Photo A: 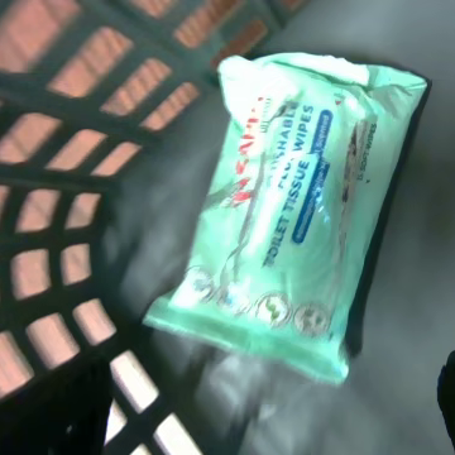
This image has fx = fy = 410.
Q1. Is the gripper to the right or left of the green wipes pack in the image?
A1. left

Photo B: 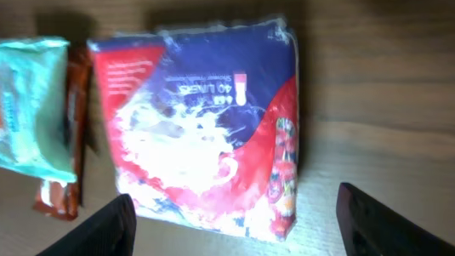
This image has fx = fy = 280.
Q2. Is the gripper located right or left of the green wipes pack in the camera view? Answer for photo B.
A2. right

